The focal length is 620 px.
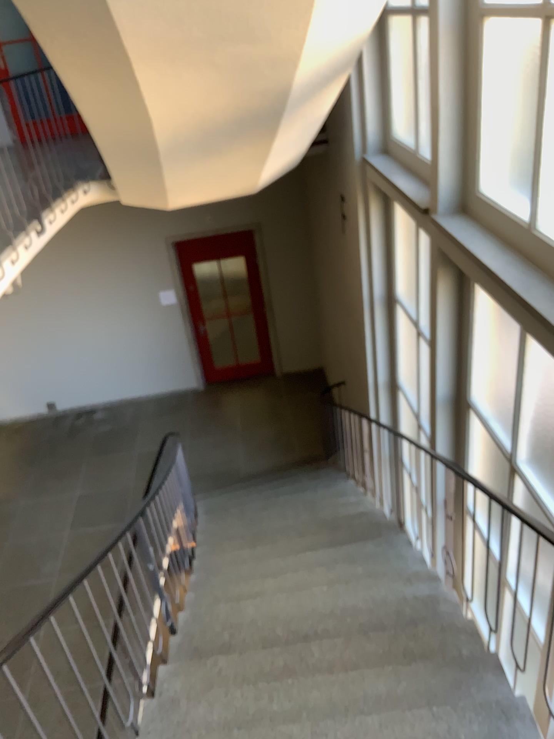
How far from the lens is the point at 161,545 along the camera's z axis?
11.4 feet

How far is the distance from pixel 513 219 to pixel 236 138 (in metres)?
1.84

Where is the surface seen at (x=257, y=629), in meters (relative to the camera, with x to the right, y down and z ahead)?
(-0.10, 1.48, 3.42)

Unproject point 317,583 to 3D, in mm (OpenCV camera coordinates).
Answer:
(265, 1406, 3938)

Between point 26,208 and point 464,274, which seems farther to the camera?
point 26,208

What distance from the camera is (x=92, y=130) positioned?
141 inches

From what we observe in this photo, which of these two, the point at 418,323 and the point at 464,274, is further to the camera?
the point at 418,323

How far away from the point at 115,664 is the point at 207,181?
11.2ft

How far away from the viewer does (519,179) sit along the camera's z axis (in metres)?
2.63

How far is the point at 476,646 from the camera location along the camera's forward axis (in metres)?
2.91

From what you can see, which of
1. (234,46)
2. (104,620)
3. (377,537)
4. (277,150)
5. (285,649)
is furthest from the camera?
(377,537)

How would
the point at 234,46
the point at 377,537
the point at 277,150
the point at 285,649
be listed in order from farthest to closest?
the point at 377,537, the point at 277,150, the point at 285,649, the point at 234,46

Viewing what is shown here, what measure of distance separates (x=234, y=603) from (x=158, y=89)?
292 centimetres

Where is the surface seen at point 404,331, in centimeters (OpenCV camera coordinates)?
(102, -23, 493)

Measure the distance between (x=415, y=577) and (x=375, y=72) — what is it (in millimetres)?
3482

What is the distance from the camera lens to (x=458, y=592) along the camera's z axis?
11.7 ft

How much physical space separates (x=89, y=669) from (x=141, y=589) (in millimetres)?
860

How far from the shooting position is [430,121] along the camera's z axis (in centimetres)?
320

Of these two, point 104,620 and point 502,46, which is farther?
point 502,46

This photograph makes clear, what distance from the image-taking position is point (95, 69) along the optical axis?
2.81 metres

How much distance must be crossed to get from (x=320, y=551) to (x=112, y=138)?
3.11 meters

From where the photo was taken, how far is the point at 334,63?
324 cm

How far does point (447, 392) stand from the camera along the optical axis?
3.95 m
